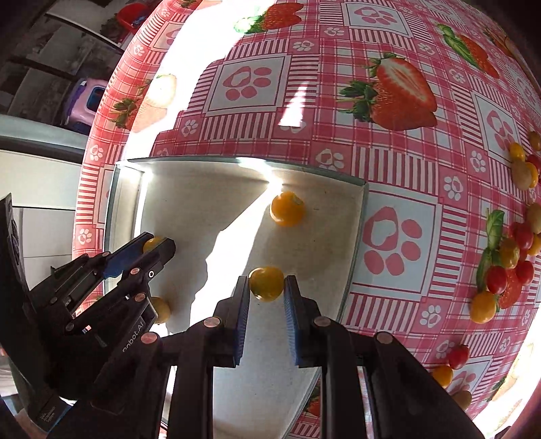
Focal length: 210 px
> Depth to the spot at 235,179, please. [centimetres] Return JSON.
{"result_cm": 14.7}
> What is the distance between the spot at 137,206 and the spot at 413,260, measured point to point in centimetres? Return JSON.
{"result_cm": 24.7}
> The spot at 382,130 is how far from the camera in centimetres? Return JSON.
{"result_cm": 11.8}
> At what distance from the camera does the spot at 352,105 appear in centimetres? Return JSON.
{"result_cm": 12.4}
